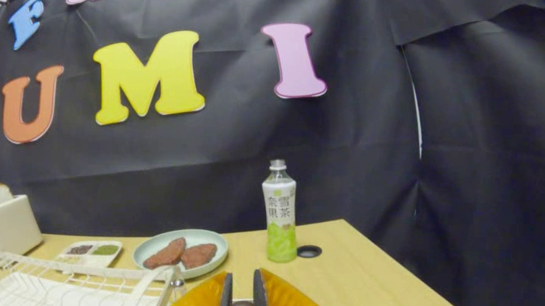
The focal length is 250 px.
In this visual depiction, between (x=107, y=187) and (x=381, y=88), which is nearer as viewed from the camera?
(x=107, y=187)

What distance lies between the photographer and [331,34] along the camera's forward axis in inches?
28.70

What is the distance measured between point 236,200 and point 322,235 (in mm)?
268

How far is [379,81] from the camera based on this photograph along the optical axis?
76.1 cm

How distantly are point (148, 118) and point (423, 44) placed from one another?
3.009 feet

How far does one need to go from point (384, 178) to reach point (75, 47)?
1.150m

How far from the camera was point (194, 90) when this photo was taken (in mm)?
657

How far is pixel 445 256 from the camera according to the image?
610mm

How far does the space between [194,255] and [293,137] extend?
453 mm

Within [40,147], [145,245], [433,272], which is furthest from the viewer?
[433,272]

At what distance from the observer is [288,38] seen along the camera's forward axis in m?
0.704

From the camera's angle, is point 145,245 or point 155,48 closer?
point 145,245

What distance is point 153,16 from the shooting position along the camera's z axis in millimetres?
621

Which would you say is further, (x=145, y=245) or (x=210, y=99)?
(x=210, y=99)

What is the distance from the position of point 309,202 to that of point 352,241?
0.247 metres

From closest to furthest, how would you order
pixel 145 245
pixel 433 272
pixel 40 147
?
pixel 145 245
pixel 40 147
pixel 433 272

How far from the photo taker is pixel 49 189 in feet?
1.831

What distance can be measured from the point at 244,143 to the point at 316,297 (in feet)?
1.617

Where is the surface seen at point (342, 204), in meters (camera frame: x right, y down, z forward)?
(0.220, 0.178, 0.741)

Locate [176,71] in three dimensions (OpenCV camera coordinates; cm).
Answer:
(-26.6, -27.3, 64.5)

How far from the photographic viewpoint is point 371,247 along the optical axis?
44.7cm

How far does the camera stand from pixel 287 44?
70.3 cm

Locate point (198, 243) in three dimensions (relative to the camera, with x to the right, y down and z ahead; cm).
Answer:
(-15.8, 22.4, 49.3)
